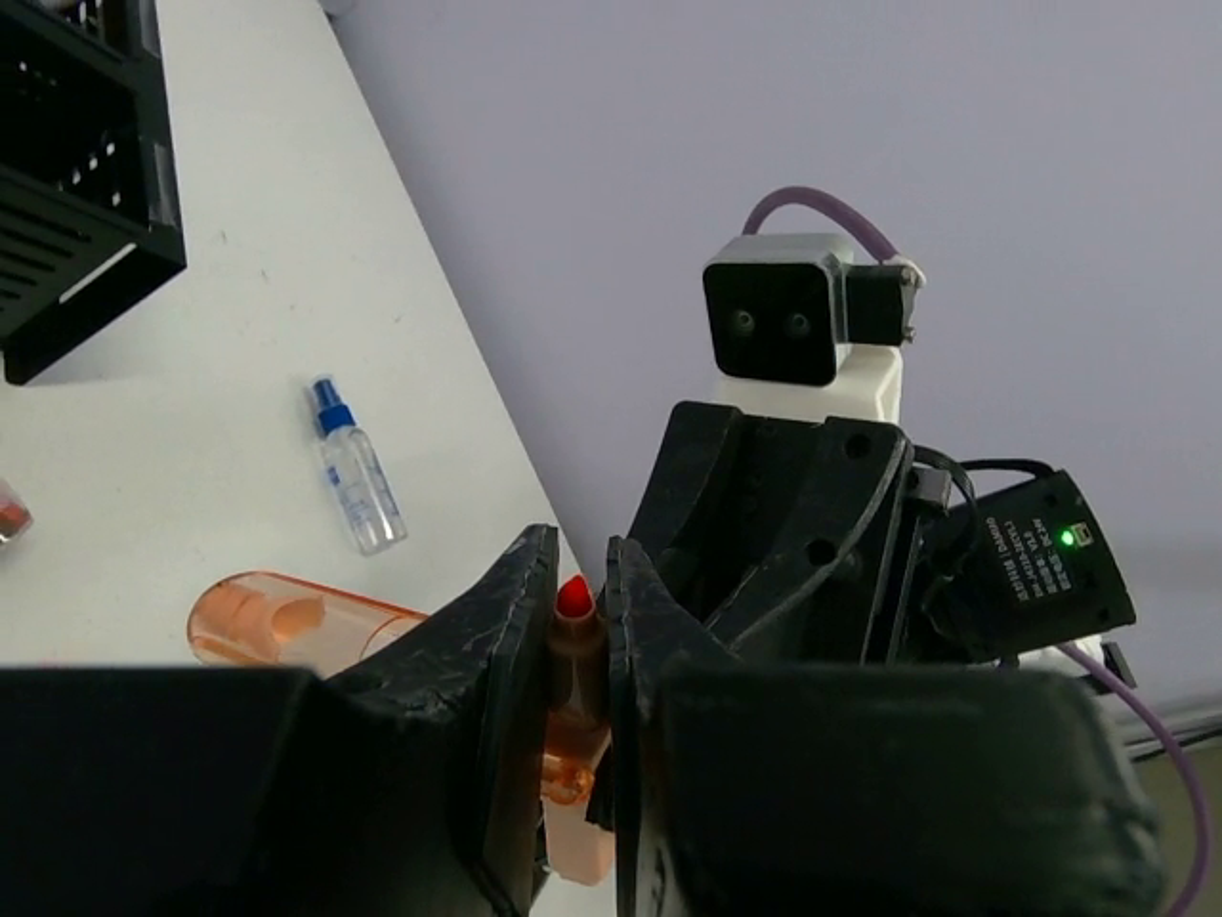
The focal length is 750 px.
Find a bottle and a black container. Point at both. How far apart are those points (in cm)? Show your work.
Bottle: pixel (354, 469), depth ≈ 53.3 cm
Black container: pixel (90, 224), depth ≈ 29.2 cm
Gap in the image plane ≈ 10.0 cm
Depth gap = 53.3 − 29.2 = 24.1 cm
Straight-line distance = √(gap in the image plane² + depth gap²) = √(10.0² + 24.1²) = 26.1 cm
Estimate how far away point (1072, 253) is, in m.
0.650
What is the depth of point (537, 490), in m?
0.802
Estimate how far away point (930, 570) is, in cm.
25.6
